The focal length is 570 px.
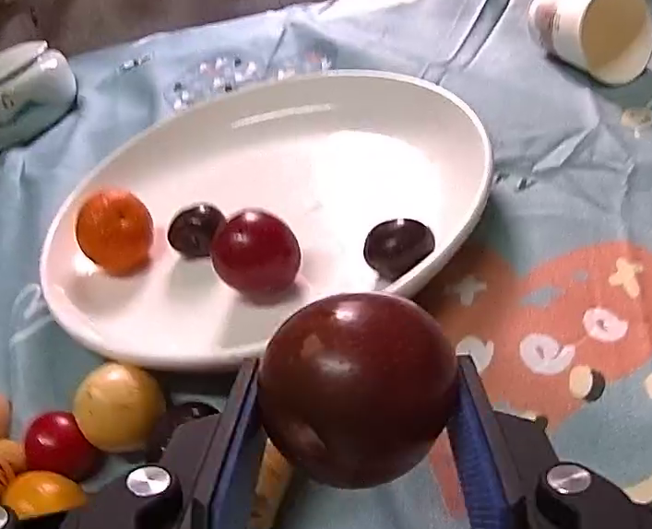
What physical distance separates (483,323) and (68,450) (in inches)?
7.15

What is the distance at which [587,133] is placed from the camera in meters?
0.300

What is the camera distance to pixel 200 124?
0.393 meters

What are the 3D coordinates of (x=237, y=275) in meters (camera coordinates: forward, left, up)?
(0.252, 0.040, -0.005)

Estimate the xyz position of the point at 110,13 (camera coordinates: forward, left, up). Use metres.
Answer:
(1.145, 0.504, 0.566)

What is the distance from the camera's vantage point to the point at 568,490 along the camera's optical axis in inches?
2.90

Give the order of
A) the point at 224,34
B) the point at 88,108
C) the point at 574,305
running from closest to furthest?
the point at 574,305, the point at 88,108, the point at 224,34

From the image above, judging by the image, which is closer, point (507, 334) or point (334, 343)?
point (334, 343)

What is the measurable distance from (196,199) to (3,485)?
219 millimetres

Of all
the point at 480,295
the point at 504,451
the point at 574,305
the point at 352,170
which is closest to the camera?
the point at 504,451

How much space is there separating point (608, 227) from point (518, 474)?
7.89 inches

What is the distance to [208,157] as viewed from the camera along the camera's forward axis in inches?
15.21

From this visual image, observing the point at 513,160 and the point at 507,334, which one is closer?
the point at 507,334

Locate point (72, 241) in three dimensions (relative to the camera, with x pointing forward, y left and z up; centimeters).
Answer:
(31.5, 15.1, 1.2)

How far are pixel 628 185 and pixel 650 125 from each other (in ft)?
0.215

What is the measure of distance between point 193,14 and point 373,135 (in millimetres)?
945

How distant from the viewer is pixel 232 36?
0.573 metres

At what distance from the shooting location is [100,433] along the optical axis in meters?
0.207

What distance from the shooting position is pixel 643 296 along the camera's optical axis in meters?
0.210

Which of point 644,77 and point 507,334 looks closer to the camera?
point 507,334

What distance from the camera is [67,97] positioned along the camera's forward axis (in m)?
0.563

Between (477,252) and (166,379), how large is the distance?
0.155m

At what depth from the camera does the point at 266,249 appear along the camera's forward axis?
0.249 metres
